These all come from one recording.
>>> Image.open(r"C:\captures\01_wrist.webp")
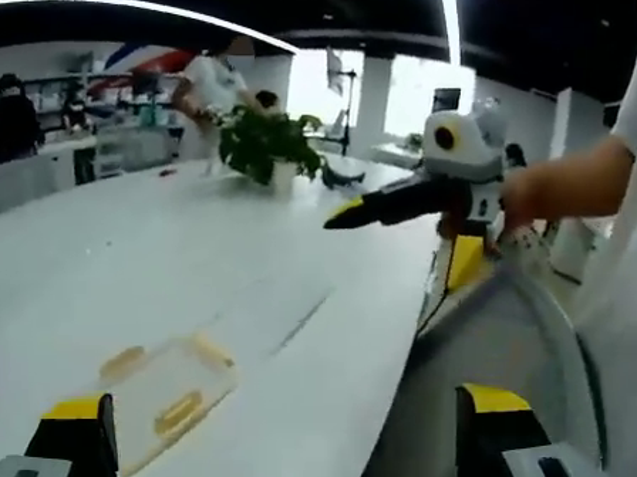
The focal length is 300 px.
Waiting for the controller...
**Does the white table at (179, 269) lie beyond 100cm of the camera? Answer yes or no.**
no

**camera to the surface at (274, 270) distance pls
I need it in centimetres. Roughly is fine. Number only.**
53

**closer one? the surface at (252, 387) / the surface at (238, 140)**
surface at (252, 387)

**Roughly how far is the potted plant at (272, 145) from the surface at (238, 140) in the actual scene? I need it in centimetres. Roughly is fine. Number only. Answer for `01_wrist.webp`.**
11

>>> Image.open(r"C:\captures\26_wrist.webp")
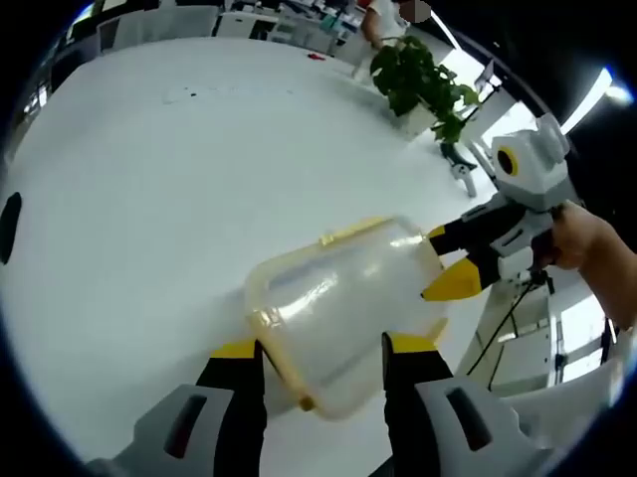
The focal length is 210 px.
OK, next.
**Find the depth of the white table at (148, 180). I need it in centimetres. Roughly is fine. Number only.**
16

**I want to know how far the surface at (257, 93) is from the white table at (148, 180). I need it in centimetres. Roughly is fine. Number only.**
28

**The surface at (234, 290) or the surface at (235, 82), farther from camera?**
surface at (235, 82)

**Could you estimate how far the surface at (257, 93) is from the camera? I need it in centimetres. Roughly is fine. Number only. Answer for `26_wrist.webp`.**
32

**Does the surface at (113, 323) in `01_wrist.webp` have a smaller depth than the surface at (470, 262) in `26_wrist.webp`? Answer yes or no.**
no

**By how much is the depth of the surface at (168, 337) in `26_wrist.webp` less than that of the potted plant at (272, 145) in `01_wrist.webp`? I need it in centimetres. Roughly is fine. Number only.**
76

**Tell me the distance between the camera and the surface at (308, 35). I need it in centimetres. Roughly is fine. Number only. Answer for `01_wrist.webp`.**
470

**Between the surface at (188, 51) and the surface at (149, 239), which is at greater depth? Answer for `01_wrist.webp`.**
surface at (188, 51)

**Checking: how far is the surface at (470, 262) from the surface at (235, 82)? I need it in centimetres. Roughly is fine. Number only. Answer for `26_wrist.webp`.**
48

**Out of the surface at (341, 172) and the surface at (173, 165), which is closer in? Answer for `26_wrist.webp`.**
surface at (173, 165)

